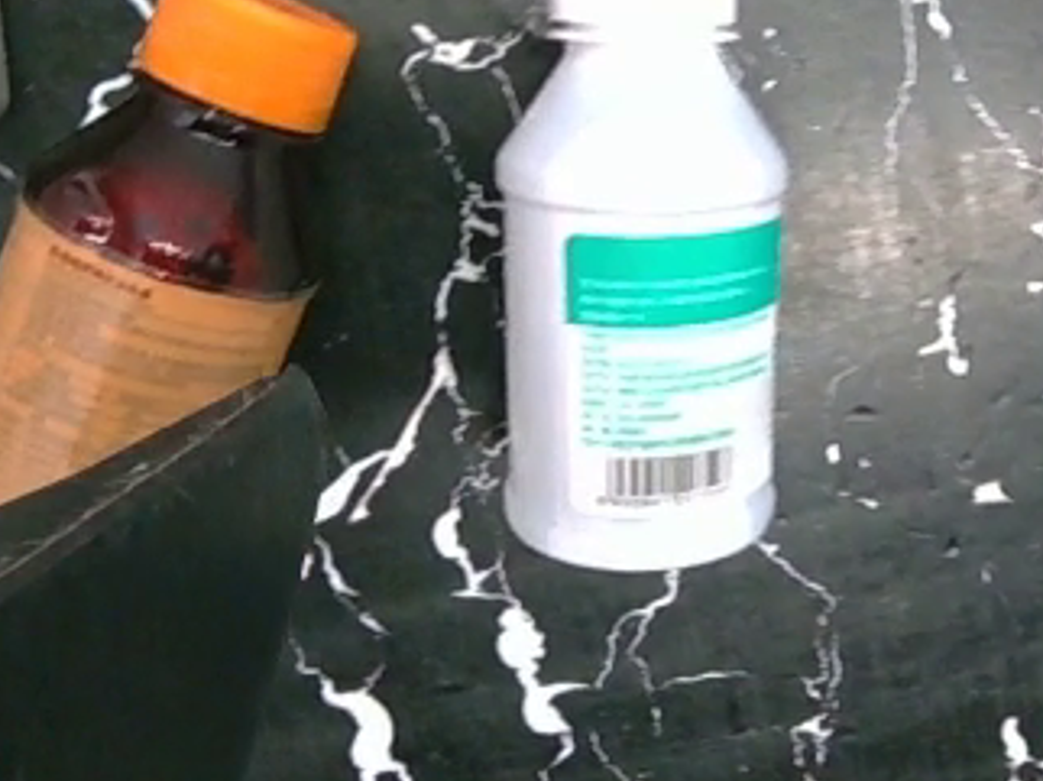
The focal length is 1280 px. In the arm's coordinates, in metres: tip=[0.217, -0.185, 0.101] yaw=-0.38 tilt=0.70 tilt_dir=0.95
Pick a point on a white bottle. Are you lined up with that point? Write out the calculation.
White bottle: at (639, 166)
Spot straight below the gripper: (643, 329)
Gap right in the picture: about 0.000 m
Gap up in the picture: about 0.025 m
Picture right, in the arm's axes = (cos(yaw), sin(yaw)) = (cos(-0.38), sin(-0.38)) = (0.929, -0.371)
Picture up, in the arm's axes = (-sin(yaw), cos(yaw)) = (0.371, 0.929)
Move = gap right * picture right + gap up * picture up = 0.000 * (0.929, -0.371) + 0.025 * (0.371, 0.929) = (0.009, 0.023) m
New position = tip + move = (0.217, -0.185) + (0.009, 0.023) = (0.226, -0.162) m
Distance to move = sqrt(0.009^2 + 0.023^2) = 0.025 m
Lined up (within 0.02 m)? 0.025 >= 0.02, so no
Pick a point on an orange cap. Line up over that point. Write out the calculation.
Orange cap: at (244, 50)
Spot straight below the gripper: (643, 329)
Gap right in the picture: about -0.055 m
Gap up in the picture: about 0.041 m
Picture right, in the arm's axes = (cos(yaw), sin(yaw)) = (cos(-0.38), sin(-0.38)) = (0.929, -0.371)
Picture up, in the arm's axes = (-sin(yaw), cos(yaw)) = (0.371, 0.929)
Move = gap right * picture right + gap up * picture up = -0.055 * (0.929, -0.371) + 0.041 * (0.371, 0.929) = (-0.036, 0.058) m
New position = tip + move = (0.217, -0.185) + (-0.036, 0.058) = (0.181, -0.127) m
Distance to move = sqrt((-0.036)^2 + 0.058^2) = 0.068 m
Lined up before moving (within 0.02 m)? 0.068 >= 0.02, so no
